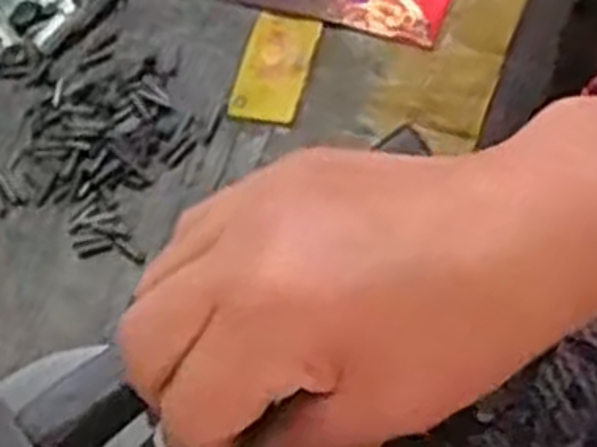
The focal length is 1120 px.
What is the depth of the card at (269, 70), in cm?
39.8
